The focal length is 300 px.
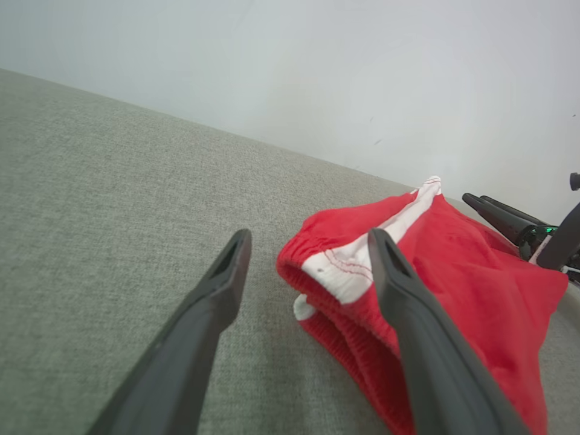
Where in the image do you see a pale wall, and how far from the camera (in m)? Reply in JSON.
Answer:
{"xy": [342, 73], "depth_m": 0.440}

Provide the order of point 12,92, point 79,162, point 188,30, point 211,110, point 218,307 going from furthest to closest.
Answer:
1. point 211,110
2. point 188,30
3. point 12,92
4. point 79,162
5. point 218,307

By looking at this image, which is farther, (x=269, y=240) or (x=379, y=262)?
(x=269, y=240)

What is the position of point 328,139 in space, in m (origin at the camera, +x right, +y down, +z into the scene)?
(0.066, -0.132, 0.496)

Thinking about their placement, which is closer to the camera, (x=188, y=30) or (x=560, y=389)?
(x=560, y=389)

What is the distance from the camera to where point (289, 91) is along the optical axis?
443mm

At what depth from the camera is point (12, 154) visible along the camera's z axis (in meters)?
0.158

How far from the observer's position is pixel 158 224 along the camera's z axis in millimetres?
155

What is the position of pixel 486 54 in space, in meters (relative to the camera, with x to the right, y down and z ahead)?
(0.318, -0.265, 0.451)

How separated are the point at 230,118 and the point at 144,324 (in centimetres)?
39.0

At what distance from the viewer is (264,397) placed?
10.7 cm

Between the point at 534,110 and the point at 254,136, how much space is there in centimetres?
52.4

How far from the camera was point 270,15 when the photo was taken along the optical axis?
15.19 inches

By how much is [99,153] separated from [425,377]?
21.0cm

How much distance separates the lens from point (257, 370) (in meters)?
0.115

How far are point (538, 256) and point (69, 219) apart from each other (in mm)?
337

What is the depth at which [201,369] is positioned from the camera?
66mm

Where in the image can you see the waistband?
[335,266]

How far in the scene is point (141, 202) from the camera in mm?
164
